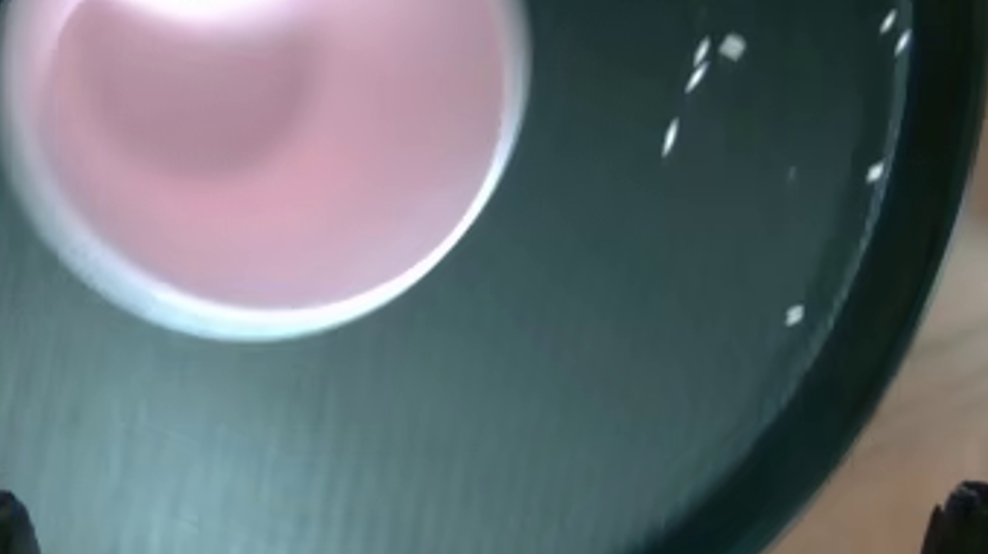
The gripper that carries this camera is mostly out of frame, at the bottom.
Which way is the pink cup from the gripper, left or right? Tell me briefly. Answer: Left, judging by the image.
the depth at the pink cup? Tell me briefly. Answer: It's roughly 21.0 centimeters from the lens.
